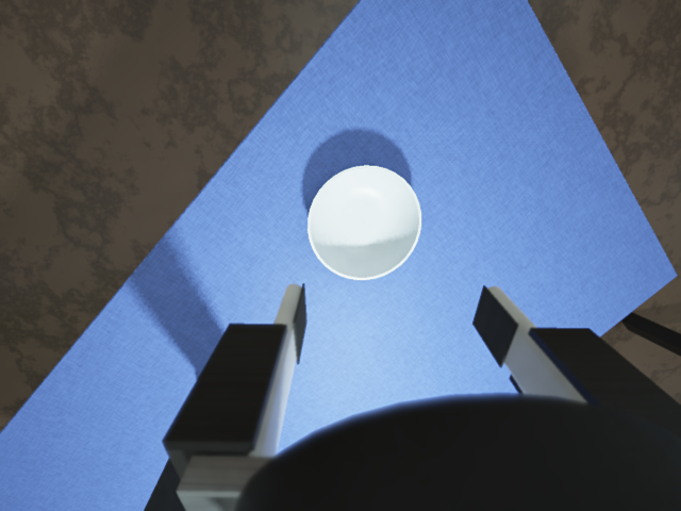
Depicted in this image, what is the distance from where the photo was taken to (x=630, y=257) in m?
0.43

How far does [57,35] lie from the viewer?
2.527ft

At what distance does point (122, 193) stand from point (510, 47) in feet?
3.70

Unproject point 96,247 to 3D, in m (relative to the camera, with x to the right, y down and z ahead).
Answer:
(-0.885, -0.029, 0.961)

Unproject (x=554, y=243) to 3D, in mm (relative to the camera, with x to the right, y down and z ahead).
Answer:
(332, -19, 411)

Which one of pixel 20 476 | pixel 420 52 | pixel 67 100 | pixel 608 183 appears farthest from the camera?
pixel 67 100

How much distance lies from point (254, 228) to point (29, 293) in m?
1.23

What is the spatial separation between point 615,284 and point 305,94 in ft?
1.89

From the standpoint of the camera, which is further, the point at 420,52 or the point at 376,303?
the point at 376,303

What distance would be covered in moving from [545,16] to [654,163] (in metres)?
0.79

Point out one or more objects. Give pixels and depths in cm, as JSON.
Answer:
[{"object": "bowl", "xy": [364, 223], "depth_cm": 36.2}]

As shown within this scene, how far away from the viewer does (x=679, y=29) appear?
960 mm

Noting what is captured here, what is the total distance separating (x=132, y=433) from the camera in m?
0.43

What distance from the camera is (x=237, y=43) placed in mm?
824

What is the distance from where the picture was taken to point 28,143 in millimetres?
842

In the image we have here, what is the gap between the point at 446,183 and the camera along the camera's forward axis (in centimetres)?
36.2

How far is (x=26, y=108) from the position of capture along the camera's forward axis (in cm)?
81.3

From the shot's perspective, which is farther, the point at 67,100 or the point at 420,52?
the point at 67,100
